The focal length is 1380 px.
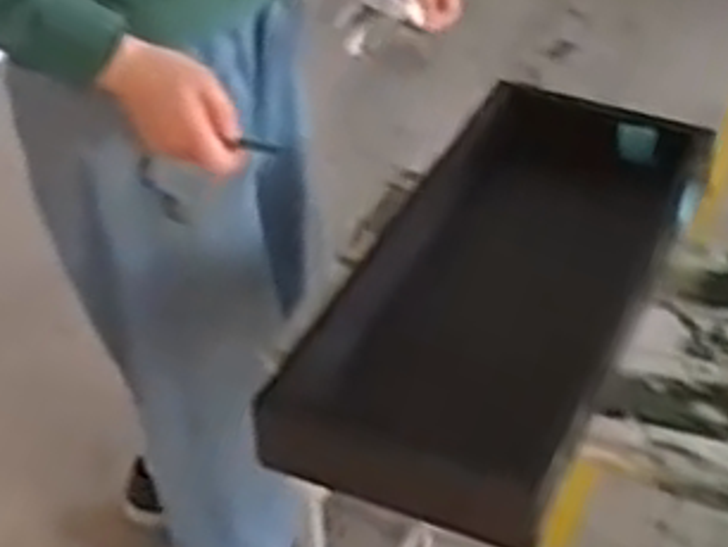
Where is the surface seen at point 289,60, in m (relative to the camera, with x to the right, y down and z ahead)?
(-0.078, -0.221, 1.435)

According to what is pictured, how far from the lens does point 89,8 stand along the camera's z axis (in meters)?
1.131

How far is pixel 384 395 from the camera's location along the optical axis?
1.200 metres

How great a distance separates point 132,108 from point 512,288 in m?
0.379

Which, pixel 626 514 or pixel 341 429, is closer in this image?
pixel 341 429

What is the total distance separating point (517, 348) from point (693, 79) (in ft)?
5.328

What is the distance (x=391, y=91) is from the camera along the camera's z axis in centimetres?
285.0

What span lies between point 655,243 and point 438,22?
32.0 centimetres

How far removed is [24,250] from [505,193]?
1048mm

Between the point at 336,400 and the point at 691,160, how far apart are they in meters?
0.470

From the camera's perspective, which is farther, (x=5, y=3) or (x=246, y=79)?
(x=246, y=79)

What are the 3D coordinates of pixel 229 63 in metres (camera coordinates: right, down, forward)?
(-0.126, -0.198, 1.301)

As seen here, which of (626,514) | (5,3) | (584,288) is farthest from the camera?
(626,514)

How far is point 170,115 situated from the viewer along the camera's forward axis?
113.7cm

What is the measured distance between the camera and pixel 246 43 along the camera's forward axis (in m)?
1.316

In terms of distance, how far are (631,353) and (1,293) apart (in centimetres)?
122.3

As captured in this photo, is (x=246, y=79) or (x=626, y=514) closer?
(x=246, y=79)

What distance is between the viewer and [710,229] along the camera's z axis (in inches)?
92.51

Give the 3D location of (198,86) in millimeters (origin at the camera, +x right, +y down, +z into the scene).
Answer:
(-136, -155, 1149)

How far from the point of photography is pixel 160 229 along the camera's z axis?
52.49 inches

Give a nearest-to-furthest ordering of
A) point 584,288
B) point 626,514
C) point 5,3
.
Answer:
1. point 5,3
2. point 584,288
3. point 626,514

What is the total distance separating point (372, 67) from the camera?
2.881m

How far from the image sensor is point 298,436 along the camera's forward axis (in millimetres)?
1185
